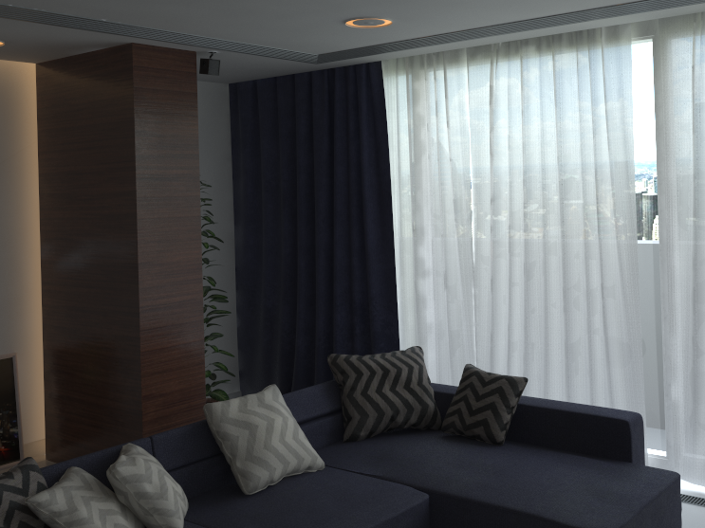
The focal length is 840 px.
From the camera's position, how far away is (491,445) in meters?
4.41

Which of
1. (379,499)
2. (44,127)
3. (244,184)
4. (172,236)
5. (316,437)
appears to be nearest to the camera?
(379,499)

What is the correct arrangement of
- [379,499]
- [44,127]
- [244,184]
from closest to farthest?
[379,499] < [44,127] < [244,184]

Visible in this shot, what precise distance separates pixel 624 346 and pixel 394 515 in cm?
189

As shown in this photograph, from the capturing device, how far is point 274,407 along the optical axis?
13.7ft

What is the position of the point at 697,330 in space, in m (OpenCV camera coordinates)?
(1.83, 0.35, 4.40)

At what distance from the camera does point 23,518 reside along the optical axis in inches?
125

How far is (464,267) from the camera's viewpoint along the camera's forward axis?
5.45 meters

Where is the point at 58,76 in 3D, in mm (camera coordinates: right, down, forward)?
(-1840, -1179, 5285)

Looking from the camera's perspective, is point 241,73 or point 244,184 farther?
point 244,184

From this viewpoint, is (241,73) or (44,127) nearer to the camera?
(44,127)

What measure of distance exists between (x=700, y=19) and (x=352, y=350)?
3.22 m

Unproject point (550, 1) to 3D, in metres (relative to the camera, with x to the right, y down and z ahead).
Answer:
(0.95, -1.26, 3.89)

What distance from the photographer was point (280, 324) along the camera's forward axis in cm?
648

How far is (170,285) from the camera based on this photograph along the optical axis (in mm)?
5051

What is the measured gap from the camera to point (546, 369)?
201 inches

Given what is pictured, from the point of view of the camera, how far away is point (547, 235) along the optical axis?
16.5ft

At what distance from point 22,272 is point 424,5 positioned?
3255 millimetres

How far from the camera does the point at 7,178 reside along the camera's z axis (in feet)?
18.0

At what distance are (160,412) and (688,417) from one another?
9.73ft

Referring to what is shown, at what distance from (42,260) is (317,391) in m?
2.12

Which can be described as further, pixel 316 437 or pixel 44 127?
pixel 44 127

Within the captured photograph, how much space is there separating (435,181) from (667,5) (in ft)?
6.56
